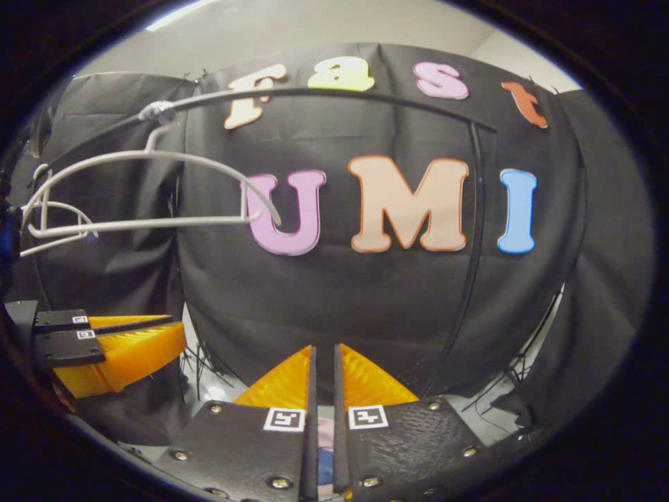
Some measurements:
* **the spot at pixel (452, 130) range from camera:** 52 centimetres
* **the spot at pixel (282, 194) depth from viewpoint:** 68 centimetres
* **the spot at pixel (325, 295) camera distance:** 72 centimetres
